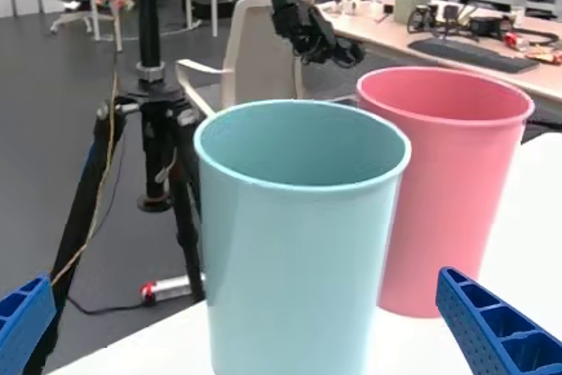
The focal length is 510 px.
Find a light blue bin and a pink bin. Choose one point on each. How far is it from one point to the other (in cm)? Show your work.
Light blue bin: at (296, 225), depth ≈ 33.0 cm
Pink bin: at (464, 142), depth ≈ 42.8 cm
Offset in the image plane ≈ 16.1 cm
Depth offset = 42.8 - 33.0 = 9.8 cm
Straight-line distance = √(offset in the image plane² + depth offset²) = √(16.1² + 9.8²) = 18.8 cm
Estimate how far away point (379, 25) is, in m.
2.320
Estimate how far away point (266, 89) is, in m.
2.037
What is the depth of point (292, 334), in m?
0.375
